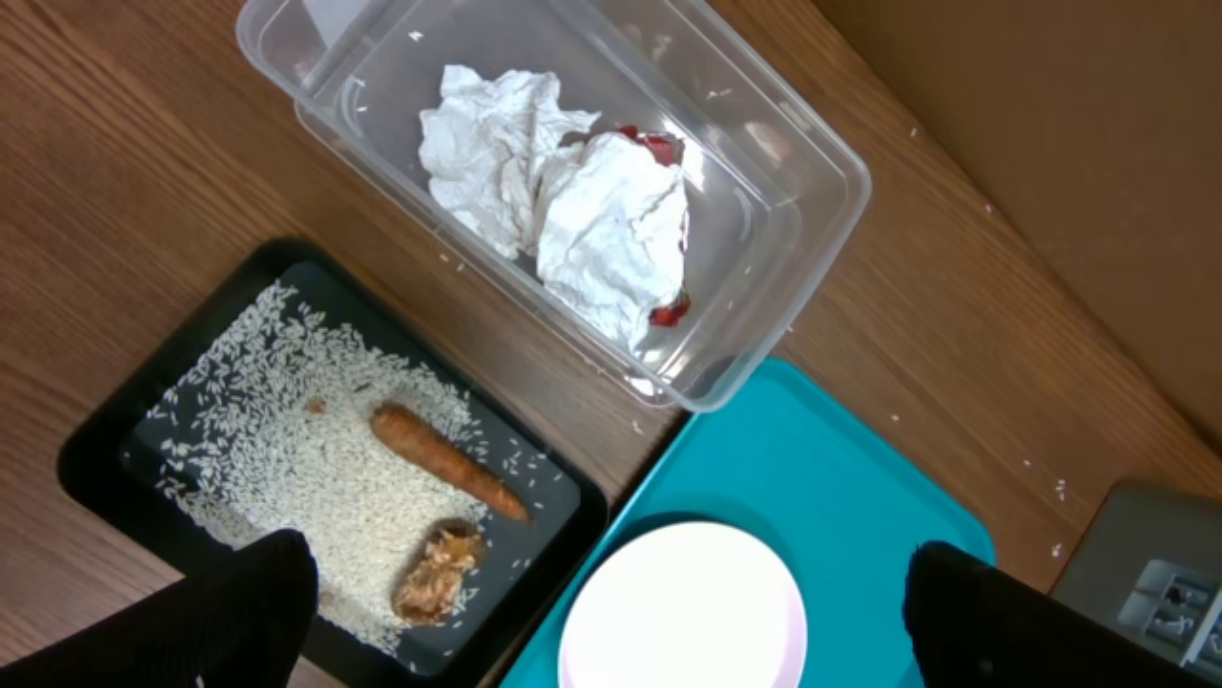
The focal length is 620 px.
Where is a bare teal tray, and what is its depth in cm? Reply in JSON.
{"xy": [778, 469], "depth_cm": 47.5}
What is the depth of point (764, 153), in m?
0.42
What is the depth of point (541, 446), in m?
0.43
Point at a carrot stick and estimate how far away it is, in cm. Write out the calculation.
Position in the image: (405, 432)
Edges: (375, 411), (522, 521)
Size in the image = √((522 - 375)² + (521 - 411)²) = 184 px
True size ≈ 12.0 cm
Depth = focal length × true size / size in the image = 620 × 12.0 / 184 = 40.4 cm
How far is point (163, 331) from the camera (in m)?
0.37
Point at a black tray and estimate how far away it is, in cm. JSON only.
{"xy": [107, 457], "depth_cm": 36.2}
